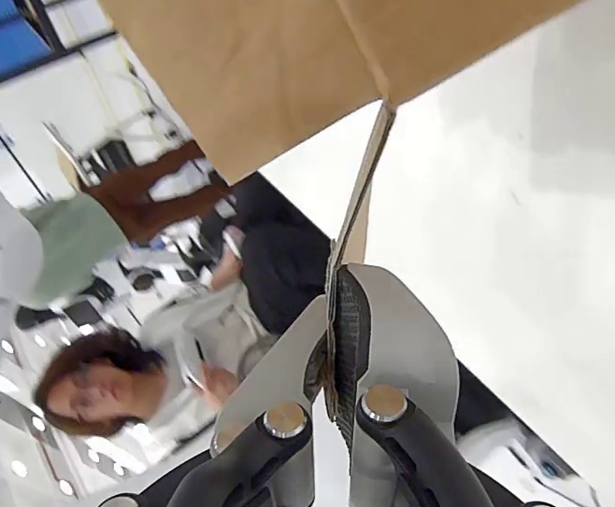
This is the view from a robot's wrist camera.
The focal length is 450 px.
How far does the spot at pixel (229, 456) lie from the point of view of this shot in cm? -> About 7.9 cm
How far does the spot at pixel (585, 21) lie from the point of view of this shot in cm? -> About 14.2 cm
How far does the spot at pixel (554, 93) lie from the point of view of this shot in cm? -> About 16.4 cm
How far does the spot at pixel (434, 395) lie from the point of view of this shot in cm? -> About 9.1 cm
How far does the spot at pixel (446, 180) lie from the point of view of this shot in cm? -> About 24.5 cm
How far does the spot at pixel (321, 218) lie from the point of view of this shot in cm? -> About 42.0 cm
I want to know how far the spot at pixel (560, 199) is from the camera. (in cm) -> About 18.6 cm
